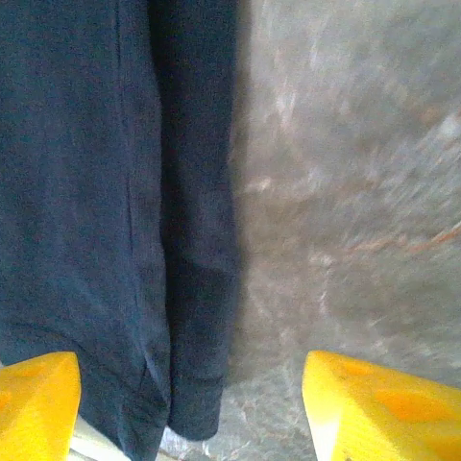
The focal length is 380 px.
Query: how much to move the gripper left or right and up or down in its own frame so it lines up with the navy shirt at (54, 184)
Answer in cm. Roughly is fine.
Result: Move the gripper 5 cm left and 3 cm up.
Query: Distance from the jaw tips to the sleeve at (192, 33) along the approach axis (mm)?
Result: I'd say 37 mm.
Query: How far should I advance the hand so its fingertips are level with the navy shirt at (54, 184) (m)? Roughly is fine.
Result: Still 0.06 m.
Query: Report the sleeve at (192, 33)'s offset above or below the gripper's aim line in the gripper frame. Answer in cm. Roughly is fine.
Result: The gripper's vertical error to the sleeve at (192, 33), expressed in its own frame, is 8 cm up.
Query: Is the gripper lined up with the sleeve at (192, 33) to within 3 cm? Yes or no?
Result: No.
